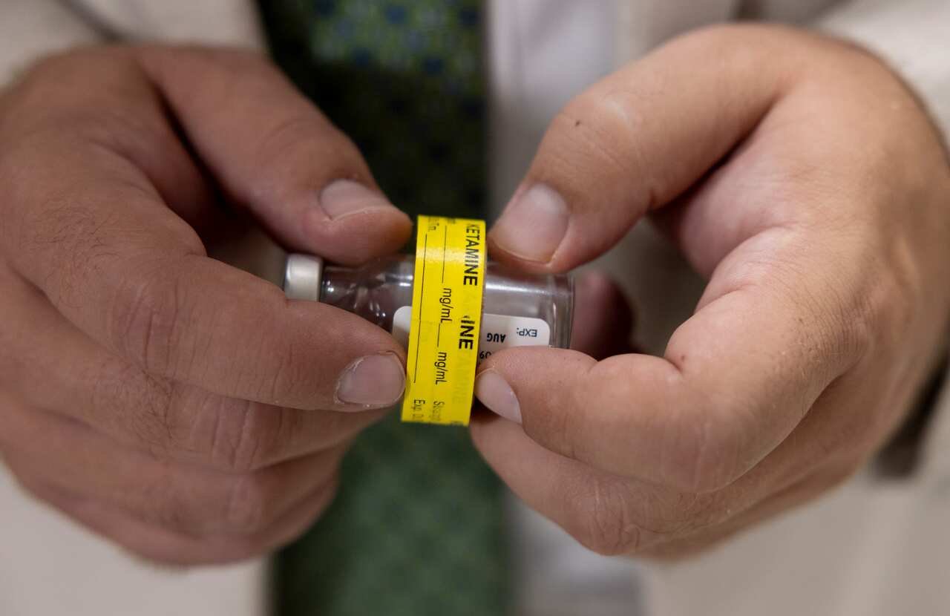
End to end, the glass vial located at (392, 300) spans about 5.9 centimeters.
The true width of the yellow medication label strip located at (444, 320) is 1.3 centimeters.
